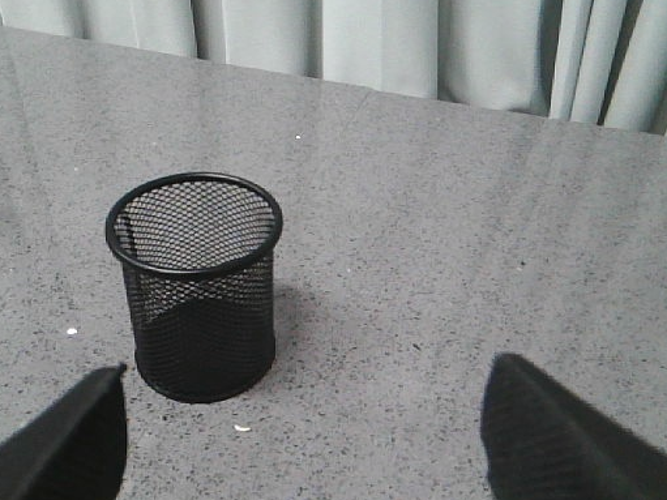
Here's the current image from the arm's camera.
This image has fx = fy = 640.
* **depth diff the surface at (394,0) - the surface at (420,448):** 12 inches
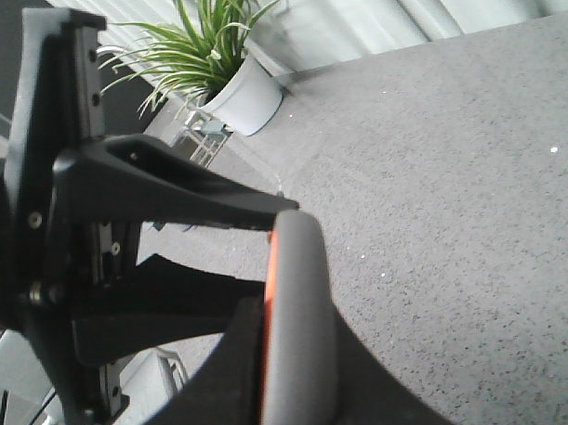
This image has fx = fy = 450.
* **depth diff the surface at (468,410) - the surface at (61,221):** 8 inches
